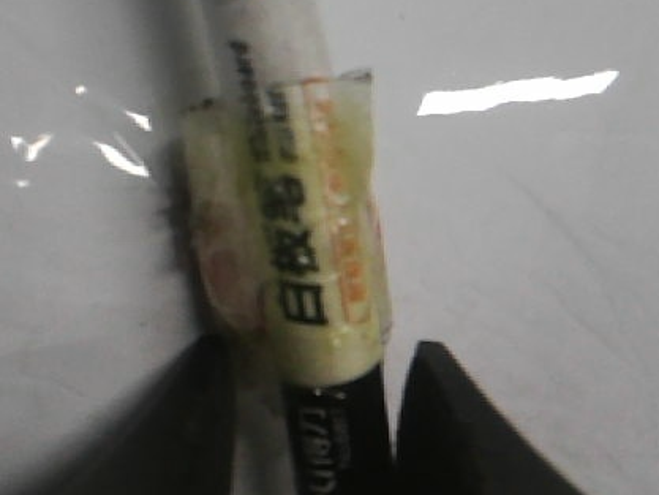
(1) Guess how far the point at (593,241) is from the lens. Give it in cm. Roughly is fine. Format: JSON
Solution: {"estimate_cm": 14}
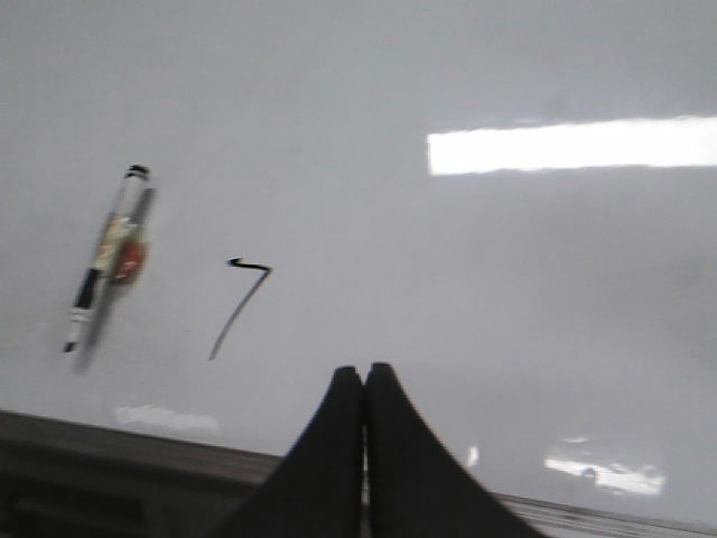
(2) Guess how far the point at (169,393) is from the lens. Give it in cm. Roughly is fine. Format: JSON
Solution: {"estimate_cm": 36}
